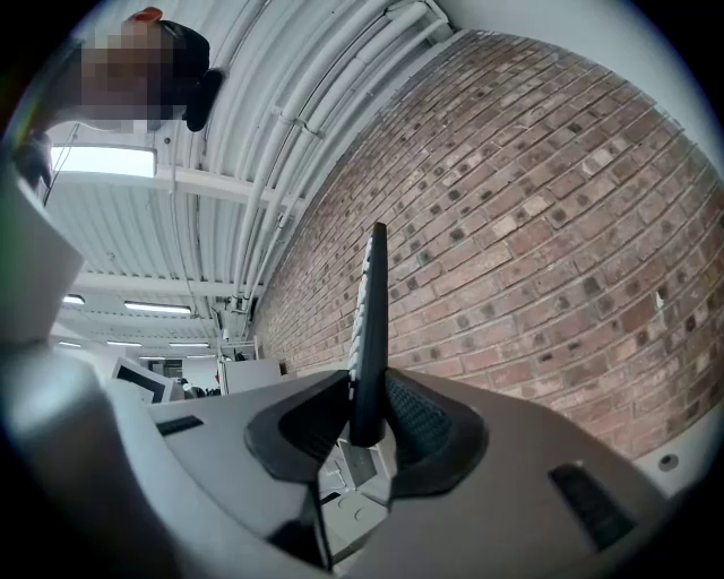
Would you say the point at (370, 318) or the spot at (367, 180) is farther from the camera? The spot at (367, 180)
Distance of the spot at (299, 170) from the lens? 0.985 m
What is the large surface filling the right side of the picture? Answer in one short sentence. It is a brick wall.
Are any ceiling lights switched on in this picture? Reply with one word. Yes
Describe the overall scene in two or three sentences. A fisheye view from a gripper shows its two dark fingers holding a thin, dark object edge-on, with a row of light-colored bumps along one side. A reddish brick wall rises on the right, while white pipes and a corrugated ceiling with bright lights stretch away to the left. A person wearing a dark cap, with their face pixelated, is at the upper left.
